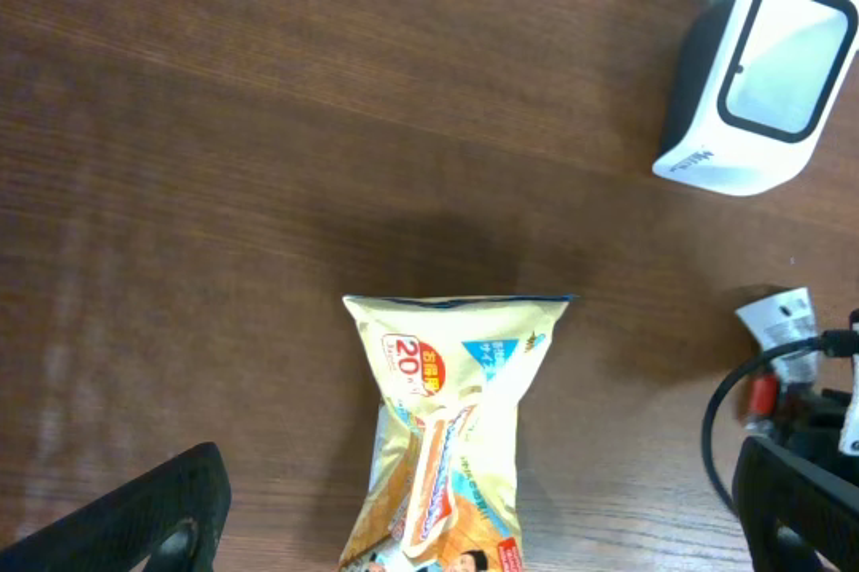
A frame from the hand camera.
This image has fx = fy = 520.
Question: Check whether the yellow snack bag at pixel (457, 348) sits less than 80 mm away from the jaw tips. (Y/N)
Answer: N

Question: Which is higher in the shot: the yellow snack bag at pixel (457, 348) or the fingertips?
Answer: the yellow snack bag at pixel (457, 348)

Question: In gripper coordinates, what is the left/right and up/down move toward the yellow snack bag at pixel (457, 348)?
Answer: 15 mm to the left, 84 mm down

